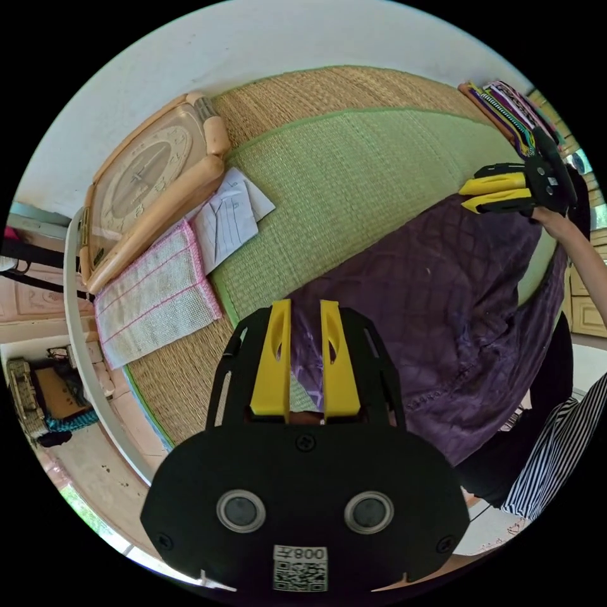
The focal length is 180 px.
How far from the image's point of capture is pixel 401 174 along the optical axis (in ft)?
0.880

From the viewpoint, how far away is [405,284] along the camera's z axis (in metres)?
0.257

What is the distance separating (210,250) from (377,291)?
28.3 centimetres

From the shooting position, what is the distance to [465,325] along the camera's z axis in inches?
9.70

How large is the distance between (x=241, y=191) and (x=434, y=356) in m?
0.444

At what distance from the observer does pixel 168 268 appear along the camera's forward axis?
0.264 metres

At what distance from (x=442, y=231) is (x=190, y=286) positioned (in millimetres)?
461

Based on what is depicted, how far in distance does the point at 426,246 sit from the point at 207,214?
0.397 m

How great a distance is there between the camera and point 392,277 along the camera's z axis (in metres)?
0.257

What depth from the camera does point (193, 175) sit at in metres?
0.197

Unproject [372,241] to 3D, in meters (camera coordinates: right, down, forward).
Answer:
(0.111, -0.114, 0.276)

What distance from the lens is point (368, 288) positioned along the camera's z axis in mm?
256

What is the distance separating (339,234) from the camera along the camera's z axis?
276 mm

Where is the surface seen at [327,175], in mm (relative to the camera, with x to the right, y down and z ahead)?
(37, -245, 272)

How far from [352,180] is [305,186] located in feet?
0.289

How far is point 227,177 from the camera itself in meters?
0.270

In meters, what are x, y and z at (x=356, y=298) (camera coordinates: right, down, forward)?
(0.073, -0.015, 0.256)

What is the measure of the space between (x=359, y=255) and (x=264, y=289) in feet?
0.529
